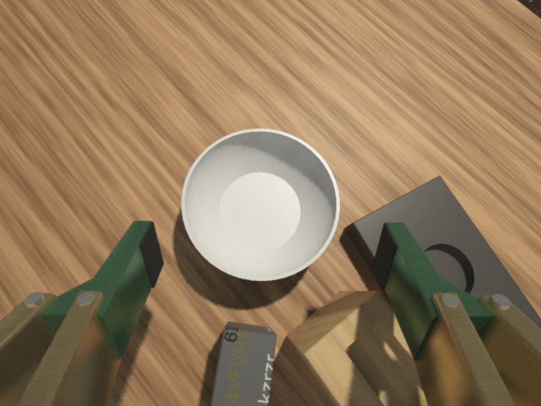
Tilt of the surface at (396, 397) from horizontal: 0 degrees
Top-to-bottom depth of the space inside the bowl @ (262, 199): 2.3 centimetres
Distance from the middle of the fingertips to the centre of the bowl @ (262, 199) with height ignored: 2.9 centimetres
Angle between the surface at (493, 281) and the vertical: 90 degrees
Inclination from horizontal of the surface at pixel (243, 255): 44 degrees
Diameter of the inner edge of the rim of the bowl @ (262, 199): 8.2 centimetres
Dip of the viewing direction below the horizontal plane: 73 degrees
